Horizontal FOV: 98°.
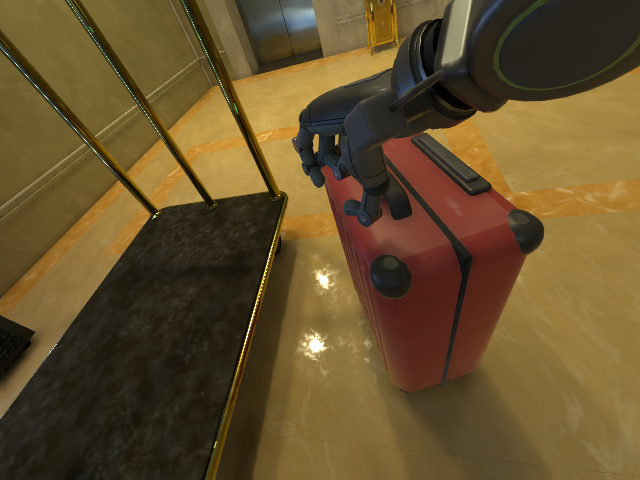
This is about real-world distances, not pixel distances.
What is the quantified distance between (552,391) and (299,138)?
793 mm

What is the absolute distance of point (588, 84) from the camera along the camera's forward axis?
0.127 meters

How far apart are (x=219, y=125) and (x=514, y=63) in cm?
261.5

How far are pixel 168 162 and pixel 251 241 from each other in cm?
159.7

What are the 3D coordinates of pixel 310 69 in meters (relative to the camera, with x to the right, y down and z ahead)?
(-0.097, -1.733, 2.842)

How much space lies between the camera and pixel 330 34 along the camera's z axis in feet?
9.351

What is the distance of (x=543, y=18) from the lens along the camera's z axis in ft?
0.341

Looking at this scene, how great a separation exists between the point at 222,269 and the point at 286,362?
34.9 centimetres

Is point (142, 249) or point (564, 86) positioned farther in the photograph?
point (142, 249)

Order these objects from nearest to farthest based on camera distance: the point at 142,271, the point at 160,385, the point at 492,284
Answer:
the point at 492,284 → the point at 160,385 → the point at 142,271

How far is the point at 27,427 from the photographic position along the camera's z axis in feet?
2.247

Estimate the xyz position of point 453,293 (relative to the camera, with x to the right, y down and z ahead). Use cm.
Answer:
(17.7, 7.1, 37.0)

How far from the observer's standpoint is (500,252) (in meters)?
0.335

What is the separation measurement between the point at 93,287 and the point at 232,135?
54.78 inches

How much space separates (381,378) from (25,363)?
4.501 ft

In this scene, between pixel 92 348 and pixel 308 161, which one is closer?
pixel 308 161

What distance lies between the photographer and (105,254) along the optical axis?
1.480 meters

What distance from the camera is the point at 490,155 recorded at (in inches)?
49.22

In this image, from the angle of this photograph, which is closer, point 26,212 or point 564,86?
point 564,86

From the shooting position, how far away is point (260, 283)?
81.9 cm

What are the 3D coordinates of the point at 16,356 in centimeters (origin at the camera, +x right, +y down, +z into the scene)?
(-123.3, 47.3, 113.7)

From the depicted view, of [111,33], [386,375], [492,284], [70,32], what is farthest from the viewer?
[111,33]

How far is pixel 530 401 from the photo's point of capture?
638 mm
